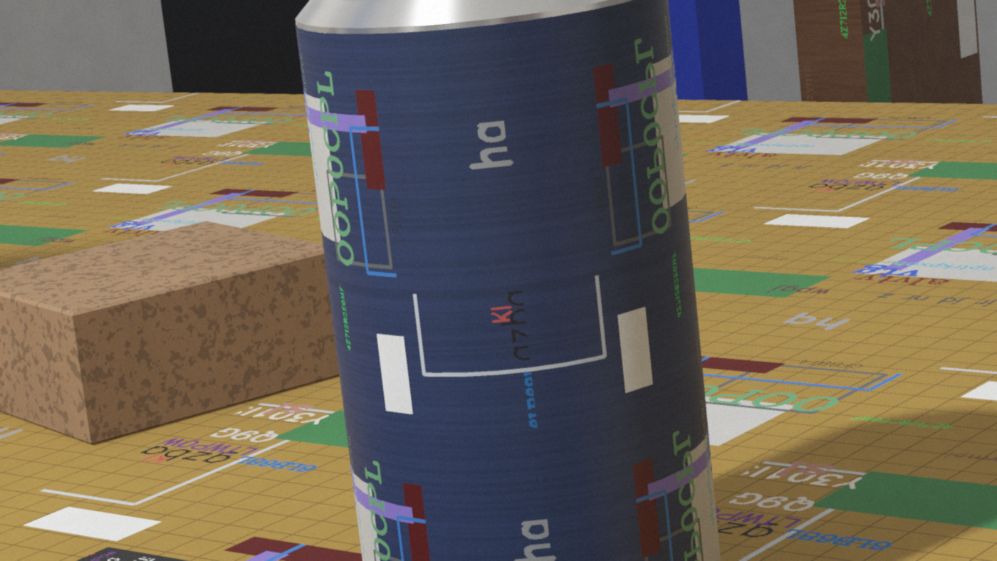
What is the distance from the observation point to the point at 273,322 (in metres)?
0.68

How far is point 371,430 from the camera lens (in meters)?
0.47

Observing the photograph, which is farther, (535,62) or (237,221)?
(237,221)

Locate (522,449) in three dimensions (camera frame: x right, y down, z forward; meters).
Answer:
(0.004, 0.029, 0.453)

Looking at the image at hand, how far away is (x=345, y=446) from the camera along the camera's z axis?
24.71 inches

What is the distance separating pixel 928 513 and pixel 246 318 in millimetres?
210

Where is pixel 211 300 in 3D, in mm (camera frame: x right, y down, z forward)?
(-73, 5, 667)

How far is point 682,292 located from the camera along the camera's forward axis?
467 millimetres

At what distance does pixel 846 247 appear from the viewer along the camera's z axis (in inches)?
30.61

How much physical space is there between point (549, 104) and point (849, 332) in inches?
10.11

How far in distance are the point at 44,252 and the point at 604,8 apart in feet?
1.62

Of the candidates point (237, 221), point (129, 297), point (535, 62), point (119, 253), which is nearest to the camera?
point (535, 62)

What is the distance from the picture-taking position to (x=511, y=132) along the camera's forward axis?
441 millimetres

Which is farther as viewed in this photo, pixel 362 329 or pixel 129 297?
pixel 129 297

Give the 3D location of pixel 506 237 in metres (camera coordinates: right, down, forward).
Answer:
(0.001, -0.007, 0.445)

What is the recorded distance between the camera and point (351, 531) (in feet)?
1.84

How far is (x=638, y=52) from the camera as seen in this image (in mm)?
451

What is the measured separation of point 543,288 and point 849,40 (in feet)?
5.64

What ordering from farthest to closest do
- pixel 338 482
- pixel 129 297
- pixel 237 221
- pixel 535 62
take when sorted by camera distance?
pixel 237 221 → pixel 129 297 → pixel 338 482 → pixel 535 62

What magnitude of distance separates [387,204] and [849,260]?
1.092ft

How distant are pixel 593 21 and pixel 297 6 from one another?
227.4cm

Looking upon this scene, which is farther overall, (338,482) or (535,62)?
(338,482)

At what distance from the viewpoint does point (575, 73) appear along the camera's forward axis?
0.44 m
